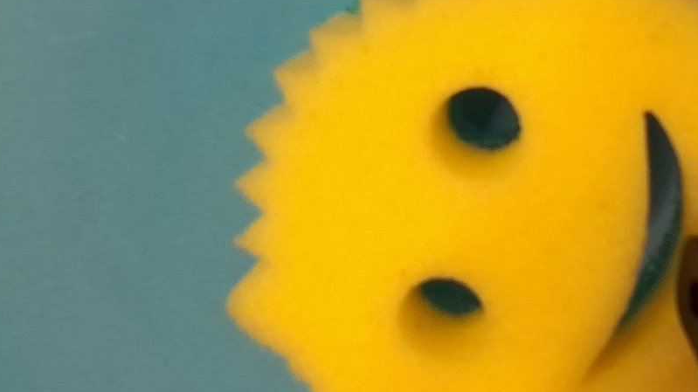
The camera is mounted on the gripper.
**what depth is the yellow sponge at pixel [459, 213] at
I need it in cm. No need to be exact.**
16 centimeters.

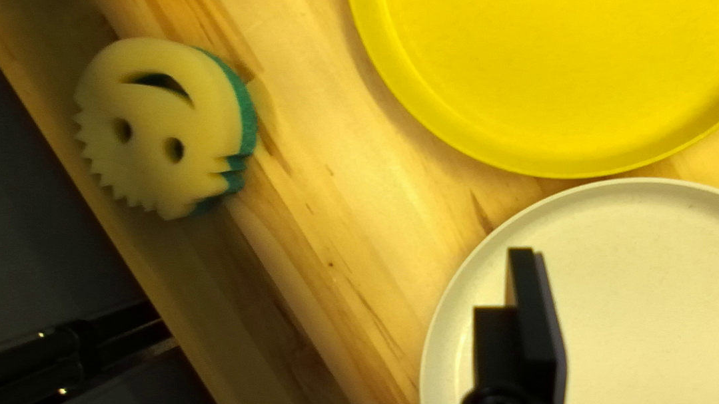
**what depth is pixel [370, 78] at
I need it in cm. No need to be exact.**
44 centimeters.

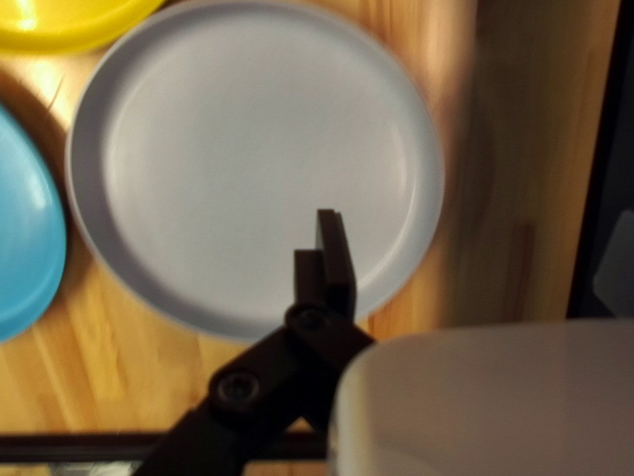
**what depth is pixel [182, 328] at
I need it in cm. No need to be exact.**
38 centimeters.

